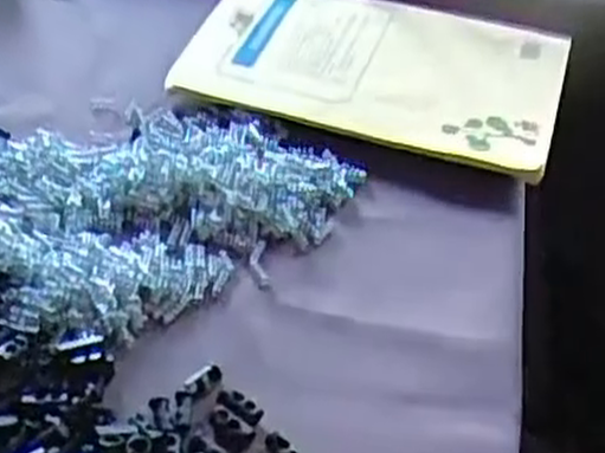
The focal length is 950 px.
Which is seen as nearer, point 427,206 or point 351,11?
point 427,206

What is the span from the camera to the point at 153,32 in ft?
1.889

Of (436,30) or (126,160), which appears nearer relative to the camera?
(126,160)

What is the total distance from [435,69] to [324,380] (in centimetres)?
22.0

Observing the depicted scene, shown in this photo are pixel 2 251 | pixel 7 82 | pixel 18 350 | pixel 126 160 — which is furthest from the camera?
pixel 7 82

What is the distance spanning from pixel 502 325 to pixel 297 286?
92mm

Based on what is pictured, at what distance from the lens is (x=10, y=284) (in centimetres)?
41.3

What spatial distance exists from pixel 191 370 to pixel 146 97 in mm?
187

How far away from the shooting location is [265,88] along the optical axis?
20.56 inches

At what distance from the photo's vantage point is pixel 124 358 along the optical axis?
397 millimetres

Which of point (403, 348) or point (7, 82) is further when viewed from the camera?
point (7, 82)

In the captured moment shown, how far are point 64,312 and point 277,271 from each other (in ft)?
0.321

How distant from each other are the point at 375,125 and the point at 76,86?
174mm

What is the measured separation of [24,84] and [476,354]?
297mm

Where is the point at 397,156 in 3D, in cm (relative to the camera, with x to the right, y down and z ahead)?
(4.9, -3.6, 49.4)

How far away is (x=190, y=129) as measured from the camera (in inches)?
19.72

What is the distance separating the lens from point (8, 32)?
1.862 ft

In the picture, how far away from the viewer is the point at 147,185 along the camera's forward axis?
46.4 centimetres

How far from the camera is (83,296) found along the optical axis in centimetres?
40.8

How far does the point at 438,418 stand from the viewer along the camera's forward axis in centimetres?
39.5

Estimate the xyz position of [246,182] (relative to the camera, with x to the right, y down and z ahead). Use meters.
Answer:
(-0.028, -0.022, 0.467)

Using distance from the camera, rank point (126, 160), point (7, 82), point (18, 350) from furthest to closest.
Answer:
point (7, 82)
point (126, 160)
point (18, 350)

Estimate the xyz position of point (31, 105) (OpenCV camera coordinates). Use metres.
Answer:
(-0.150, -0.067, 0.520)
